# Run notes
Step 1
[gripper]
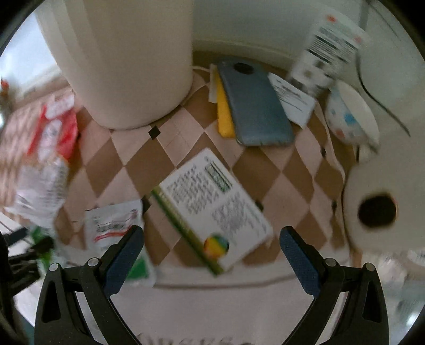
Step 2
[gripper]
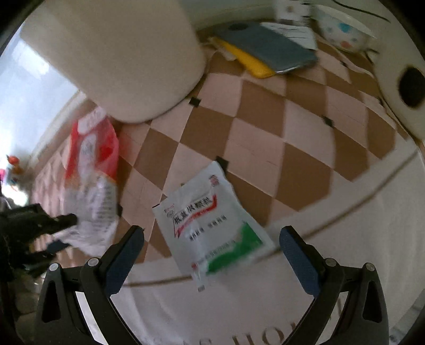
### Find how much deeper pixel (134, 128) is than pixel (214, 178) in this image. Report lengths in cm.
3.9

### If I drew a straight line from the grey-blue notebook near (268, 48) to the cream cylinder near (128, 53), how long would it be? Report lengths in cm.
15.4

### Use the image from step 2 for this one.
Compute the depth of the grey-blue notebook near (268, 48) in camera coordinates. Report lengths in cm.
13.8

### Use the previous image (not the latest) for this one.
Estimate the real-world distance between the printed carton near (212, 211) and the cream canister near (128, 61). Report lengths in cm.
14.6

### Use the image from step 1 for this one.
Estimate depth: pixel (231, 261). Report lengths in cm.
13.3

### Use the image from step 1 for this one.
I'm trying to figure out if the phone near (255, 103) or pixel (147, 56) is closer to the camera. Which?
pixel (147, 56)

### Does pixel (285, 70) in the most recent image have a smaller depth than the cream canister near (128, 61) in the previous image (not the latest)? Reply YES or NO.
NO.

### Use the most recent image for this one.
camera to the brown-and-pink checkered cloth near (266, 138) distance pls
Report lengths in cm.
12.7

